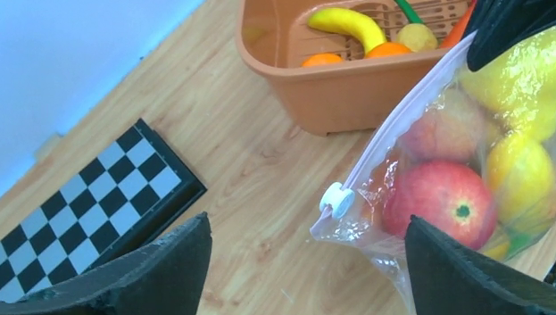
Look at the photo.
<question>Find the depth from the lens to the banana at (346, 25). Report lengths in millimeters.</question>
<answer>550 mm</answer>
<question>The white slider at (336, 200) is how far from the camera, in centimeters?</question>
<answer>17.4 cm</answer>
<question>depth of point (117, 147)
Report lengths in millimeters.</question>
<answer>597 mm</answer>
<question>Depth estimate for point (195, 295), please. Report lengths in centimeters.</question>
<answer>13.0 cm</answer>
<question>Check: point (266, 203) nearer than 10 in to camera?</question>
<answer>no</answer>
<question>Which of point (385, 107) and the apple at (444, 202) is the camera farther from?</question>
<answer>point (385, 107)</answer>
